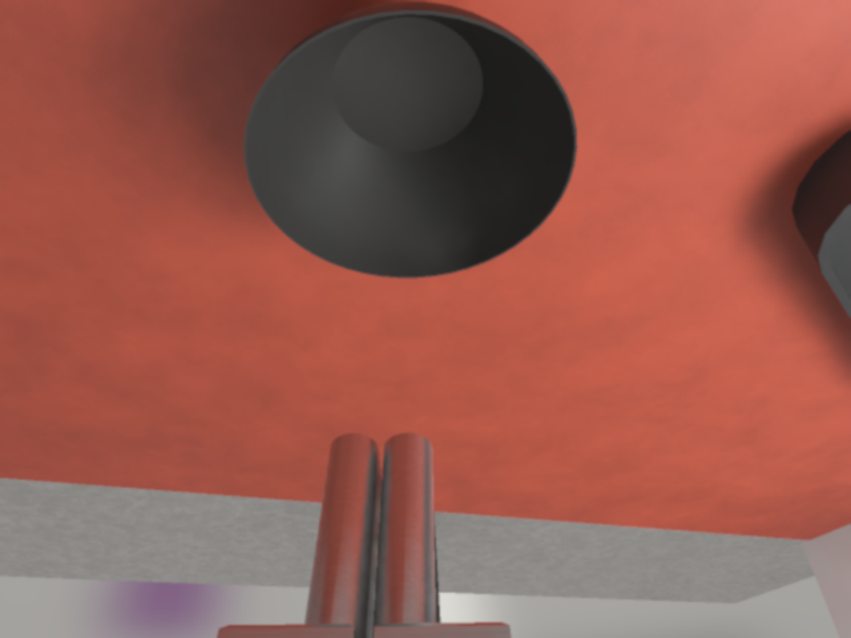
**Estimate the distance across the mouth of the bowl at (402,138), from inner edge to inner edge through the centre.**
12 centimetres.

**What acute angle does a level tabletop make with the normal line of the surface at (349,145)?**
37 degrees.

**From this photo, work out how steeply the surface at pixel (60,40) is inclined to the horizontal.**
0 degrees.

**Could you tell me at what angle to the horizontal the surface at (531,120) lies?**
60 degrees.

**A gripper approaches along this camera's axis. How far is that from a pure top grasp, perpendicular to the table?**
53 degrees.

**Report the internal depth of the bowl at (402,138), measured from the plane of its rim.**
5 centimetres.

